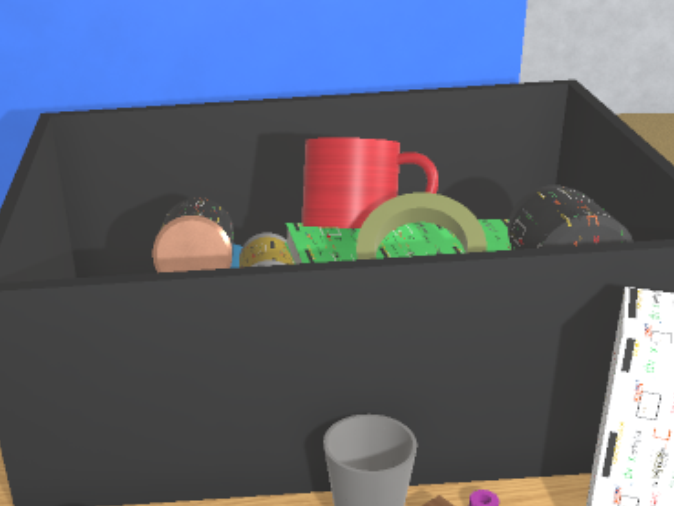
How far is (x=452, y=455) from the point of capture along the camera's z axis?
0.811 metres

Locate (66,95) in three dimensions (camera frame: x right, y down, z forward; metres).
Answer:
(-0.372, -0.217, 1.279)

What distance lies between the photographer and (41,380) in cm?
72.3

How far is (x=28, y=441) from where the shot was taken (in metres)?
0.749

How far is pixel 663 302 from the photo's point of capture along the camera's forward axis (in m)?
0.694

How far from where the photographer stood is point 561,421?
80.8 centimetres

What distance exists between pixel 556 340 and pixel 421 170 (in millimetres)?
389

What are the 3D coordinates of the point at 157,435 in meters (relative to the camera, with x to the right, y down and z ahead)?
(-0.147, 0.151, 0.763)

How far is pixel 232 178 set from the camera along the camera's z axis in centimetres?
108.3

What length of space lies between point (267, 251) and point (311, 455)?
0.200 metres

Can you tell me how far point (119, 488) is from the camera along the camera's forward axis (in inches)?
30.86

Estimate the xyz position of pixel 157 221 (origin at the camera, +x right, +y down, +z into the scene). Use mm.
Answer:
(-210, -37, 1096)

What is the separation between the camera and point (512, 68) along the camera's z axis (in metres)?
1.397

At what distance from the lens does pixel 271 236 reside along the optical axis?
3.072ft

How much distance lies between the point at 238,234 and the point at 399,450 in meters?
0.431
